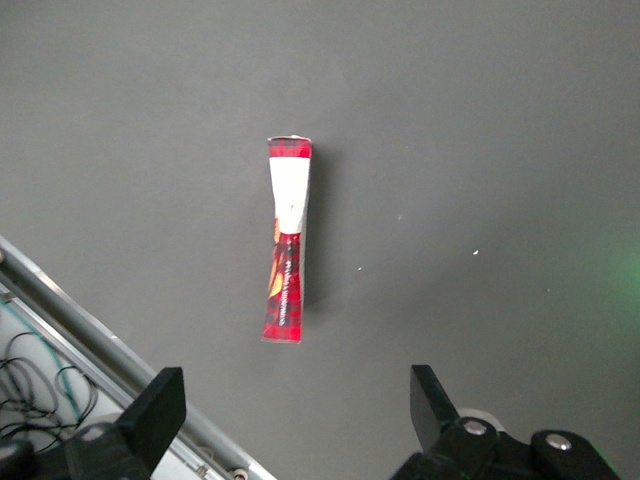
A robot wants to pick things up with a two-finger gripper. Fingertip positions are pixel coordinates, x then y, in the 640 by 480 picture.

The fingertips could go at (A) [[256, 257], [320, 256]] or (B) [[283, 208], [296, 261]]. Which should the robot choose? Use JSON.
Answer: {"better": "A", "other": "too_narrow"}

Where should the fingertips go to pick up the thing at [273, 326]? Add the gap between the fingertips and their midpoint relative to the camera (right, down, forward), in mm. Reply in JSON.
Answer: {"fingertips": [[266, 241], [312, 243]], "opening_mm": 50, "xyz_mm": [-36, -3, 423]}

